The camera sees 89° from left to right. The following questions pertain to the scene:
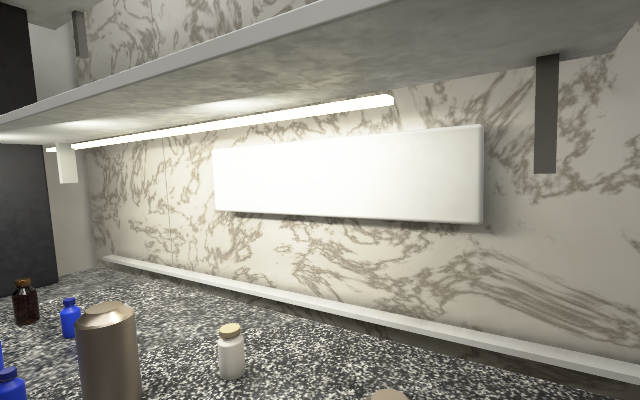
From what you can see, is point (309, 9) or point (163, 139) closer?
point (309, 9)

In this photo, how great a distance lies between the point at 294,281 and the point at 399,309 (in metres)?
0.357

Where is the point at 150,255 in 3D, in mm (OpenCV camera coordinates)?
(-790, 259, 1531)

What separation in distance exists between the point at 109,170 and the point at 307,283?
124.8cm

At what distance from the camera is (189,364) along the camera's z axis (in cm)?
72.3

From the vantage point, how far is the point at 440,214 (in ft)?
2.486

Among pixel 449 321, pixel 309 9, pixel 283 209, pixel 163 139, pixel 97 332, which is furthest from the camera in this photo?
pixel 163 139

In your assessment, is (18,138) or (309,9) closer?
(309,9)

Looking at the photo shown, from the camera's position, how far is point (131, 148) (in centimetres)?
152.3

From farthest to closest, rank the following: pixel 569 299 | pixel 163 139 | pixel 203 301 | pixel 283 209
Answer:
1. pixel 163 139
2. pixel 203 301
3. pixel 283 209
4. pixel 569 299

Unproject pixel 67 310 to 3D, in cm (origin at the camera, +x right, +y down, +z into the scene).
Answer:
(-65.9, 28.9, 85.7)

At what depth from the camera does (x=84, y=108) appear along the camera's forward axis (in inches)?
24.73

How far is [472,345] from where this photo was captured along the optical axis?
75.0 cm

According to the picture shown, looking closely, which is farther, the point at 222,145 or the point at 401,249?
the point at 222,145

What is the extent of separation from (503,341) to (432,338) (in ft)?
0.574

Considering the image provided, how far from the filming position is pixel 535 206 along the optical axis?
70.9 centimetres

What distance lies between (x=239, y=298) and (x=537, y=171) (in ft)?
3.536

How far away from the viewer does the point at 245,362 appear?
0.722 metres

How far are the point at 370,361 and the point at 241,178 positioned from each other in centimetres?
67.3

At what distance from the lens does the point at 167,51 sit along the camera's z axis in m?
1.312

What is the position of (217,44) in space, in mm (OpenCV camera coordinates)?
(-117, -178, 375)

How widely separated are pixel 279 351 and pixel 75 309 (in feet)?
1.858

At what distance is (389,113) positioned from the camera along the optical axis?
858 millimetres
